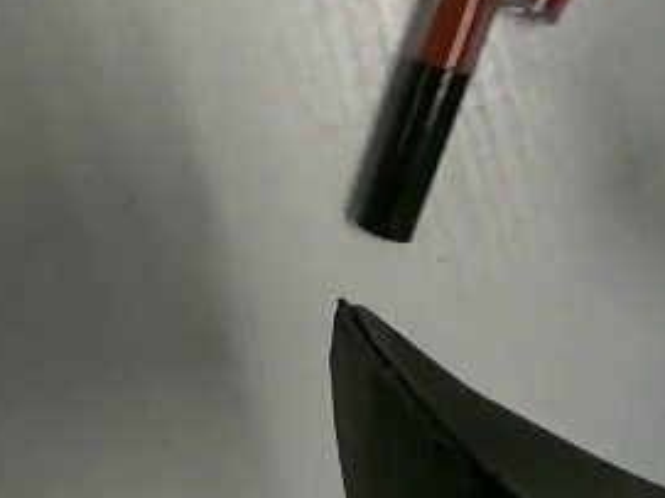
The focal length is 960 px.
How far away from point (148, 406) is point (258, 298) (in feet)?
0.12

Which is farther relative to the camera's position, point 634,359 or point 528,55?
point 634,359

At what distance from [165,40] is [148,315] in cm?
6.3

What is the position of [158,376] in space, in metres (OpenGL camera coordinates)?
(-0.041, -0.030, -0.225)

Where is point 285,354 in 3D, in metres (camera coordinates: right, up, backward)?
(-0.011, -0.025, -0.228)

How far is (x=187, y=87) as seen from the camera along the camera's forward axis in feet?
0.68

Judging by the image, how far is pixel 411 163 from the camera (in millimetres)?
209

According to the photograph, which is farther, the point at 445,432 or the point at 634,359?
the point at 634,359

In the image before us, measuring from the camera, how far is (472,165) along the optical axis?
0.22m

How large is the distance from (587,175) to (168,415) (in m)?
0.11

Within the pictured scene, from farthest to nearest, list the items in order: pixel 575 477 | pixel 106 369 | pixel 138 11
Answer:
pixel 106 369, pixel 138 11, pixel 575 477

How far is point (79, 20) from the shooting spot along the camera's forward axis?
0.20 m

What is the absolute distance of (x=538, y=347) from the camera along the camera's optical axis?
0.774 feet

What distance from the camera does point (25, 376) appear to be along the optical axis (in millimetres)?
221

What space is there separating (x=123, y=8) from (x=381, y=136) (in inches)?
2.48

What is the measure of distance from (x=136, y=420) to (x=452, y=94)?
0.10 m

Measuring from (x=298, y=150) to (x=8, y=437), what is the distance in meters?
0.10

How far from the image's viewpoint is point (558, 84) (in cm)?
21.9

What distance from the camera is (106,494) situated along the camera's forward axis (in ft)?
0.76

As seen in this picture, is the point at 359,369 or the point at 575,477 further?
the point at 359,369

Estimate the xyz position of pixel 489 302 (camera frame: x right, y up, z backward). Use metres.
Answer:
(0.035, -0.012, -0.231)

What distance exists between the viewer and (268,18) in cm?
20.6

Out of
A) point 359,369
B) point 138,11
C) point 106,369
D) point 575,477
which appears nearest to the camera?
point 575,477
